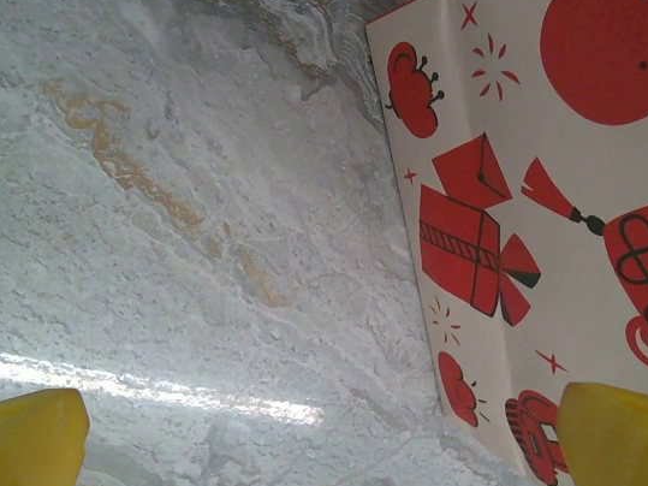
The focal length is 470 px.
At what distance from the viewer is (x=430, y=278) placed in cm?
22.6

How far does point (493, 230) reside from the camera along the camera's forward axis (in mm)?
176

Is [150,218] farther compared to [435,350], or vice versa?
[435,350]

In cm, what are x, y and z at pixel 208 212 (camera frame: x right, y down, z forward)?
(-4.6, -1.2, 18.8)

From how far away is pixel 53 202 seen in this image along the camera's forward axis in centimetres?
16.3

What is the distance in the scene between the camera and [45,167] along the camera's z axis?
160 mm

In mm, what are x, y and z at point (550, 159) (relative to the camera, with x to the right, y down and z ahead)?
(69, -25, 144)

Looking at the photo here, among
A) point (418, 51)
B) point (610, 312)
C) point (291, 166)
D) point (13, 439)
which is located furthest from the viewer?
point (291, 166)

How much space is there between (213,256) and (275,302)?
0.035 metres

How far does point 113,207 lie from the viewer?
17.2 centimetres

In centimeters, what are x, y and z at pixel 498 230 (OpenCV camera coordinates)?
(6.4, -0.5, 17.3)

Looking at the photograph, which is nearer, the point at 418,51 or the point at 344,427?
the point at 418,51

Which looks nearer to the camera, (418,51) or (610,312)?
(610,312)

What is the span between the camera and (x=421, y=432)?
260mm

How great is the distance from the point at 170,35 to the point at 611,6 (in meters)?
0.140

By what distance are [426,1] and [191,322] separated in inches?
5.97

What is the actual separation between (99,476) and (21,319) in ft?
0.238

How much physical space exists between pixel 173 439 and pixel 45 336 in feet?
0.225

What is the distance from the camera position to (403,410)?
25.2cm

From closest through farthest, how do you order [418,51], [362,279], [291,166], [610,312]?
[610,312]
[418,51]
[291,166]
[362,279]

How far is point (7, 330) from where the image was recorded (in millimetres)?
163

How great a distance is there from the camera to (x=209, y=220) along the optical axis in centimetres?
18.9

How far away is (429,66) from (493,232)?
6.6cm
